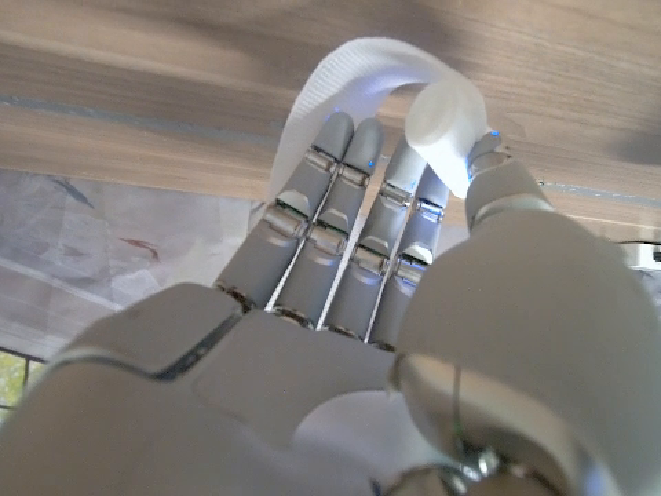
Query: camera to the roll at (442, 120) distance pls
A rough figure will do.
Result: 106 mm
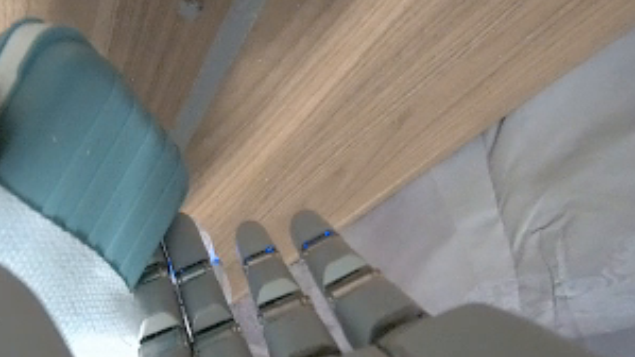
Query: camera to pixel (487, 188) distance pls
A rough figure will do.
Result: 477 mm
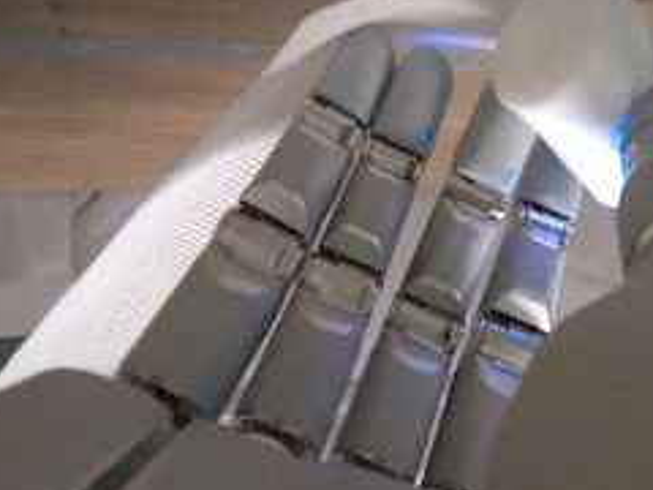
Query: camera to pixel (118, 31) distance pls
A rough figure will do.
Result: 335 mm
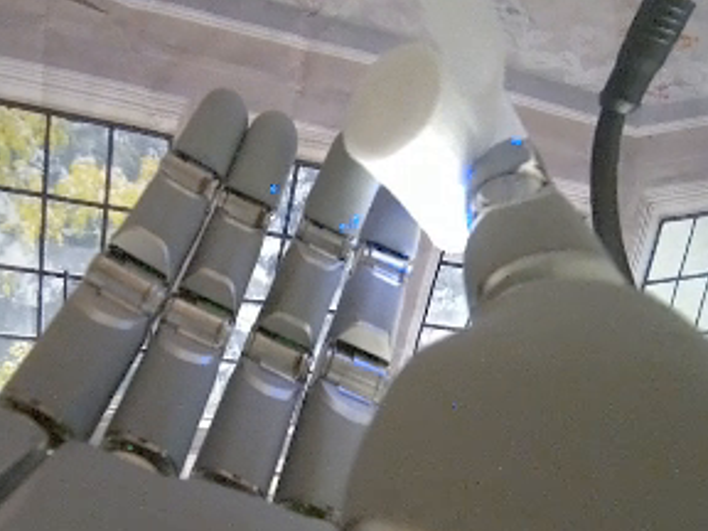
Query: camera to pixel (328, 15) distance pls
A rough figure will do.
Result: 542 mm
